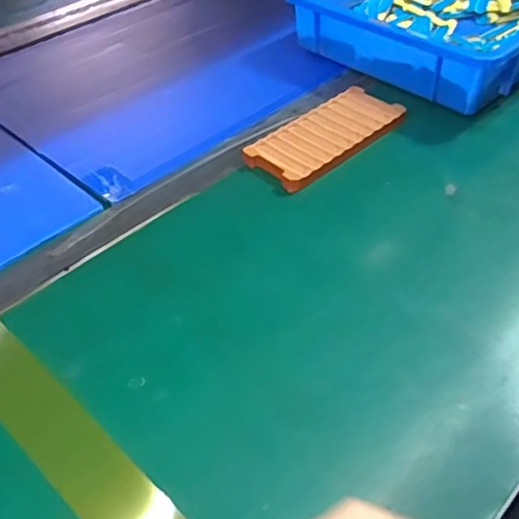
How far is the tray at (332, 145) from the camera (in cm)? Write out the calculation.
Opposite edges: (271, 175), (397, 104)
True span ≈ 15.1 cm
Apparent span = sqrt((397 - 271)^2 + (175 - 104)^2) = 145 px
Focal length ≈ 590 px
Distance = focal length * true span / apparent span = 590 * 15.1 / 145 = 61.4 cm
